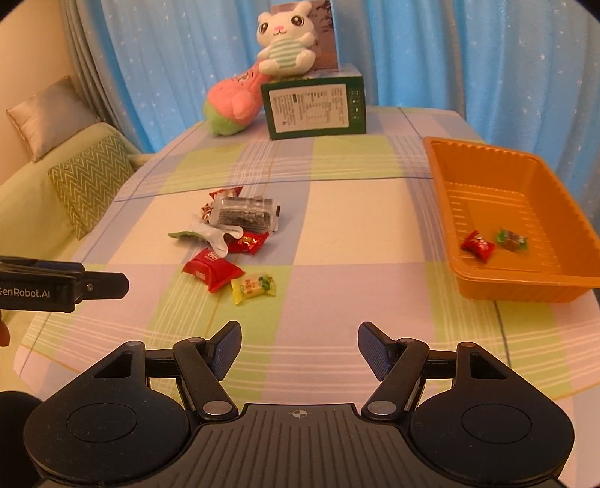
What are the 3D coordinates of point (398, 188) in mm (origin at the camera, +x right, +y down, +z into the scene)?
(147, -106, 390)

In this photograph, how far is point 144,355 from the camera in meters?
0.076

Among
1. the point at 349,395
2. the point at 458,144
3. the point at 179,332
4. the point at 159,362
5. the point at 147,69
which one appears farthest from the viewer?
the point at 147,69

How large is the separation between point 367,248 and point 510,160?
0.290m

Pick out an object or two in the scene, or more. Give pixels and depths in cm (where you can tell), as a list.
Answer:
- red candy [477,246]: 27.2 cm
- red packet [211,268]: 29.7 cm
- orange tray [443,176]
- green-wrapped candy [512,240]: 26.8 cm

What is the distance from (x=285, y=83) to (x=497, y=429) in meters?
0.585

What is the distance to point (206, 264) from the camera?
298mm

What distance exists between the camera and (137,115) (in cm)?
116.9

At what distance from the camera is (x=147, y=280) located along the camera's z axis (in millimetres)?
333

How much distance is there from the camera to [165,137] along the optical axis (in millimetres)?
1241

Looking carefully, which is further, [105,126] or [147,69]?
[105,126]

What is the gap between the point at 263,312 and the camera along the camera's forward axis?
0.910ft

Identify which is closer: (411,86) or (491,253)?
(491,253)

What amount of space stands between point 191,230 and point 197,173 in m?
0.215

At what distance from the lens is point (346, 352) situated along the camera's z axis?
9.29 inches

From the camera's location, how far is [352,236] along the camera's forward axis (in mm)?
336

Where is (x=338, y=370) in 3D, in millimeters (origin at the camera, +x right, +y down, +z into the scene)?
(33, 94, 225)

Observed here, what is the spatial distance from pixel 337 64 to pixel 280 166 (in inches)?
12.88
